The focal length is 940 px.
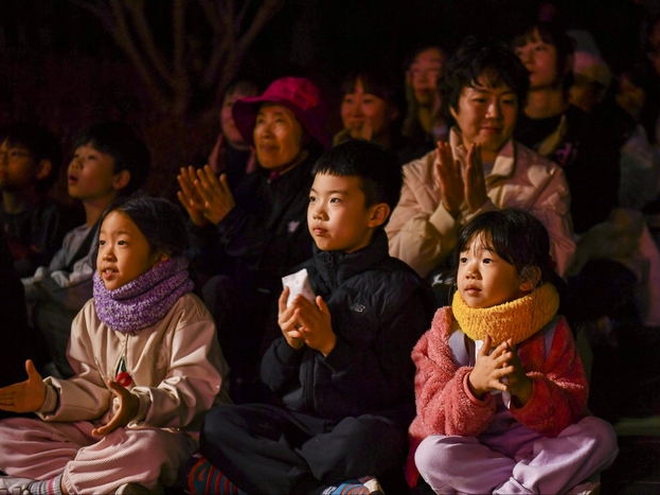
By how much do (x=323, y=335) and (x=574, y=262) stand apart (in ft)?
4.10

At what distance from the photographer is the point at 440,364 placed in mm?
2515

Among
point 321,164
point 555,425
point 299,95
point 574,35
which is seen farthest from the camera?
point 574,35

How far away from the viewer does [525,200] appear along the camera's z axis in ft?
10.5

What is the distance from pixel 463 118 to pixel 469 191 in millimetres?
416

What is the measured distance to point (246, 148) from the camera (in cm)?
430

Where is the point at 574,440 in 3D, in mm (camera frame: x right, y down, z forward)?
(626, 494, 2391)

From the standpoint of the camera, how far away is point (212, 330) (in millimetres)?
2888

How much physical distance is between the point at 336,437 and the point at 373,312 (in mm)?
370

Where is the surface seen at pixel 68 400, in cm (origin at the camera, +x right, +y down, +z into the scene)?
(-78, 46, 280)

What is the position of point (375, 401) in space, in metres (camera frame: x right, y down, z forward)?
(0.13, 0.44, 2.66)

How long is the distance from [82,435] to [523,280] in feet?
4.64

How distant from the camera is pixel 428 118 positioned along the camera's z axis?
13.6 ft

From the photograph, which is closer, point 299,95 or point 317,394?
point 317,394

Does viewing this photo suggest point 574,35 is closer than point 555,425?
No

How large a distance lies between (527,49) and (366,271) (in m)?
1.55

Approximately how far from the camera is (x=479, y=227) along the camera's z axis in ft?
8.18

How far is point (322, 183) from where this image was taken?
9.13 feet

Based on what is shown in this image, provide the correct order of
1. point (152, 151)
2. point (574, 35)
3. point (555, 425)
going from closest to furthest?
point (555, 425), point (574, 35), point (152, 151)

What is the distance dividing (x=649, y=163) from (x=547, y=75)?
68cm

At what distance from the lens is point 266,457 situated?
2.68m

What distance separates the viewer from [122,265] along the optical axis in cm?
288
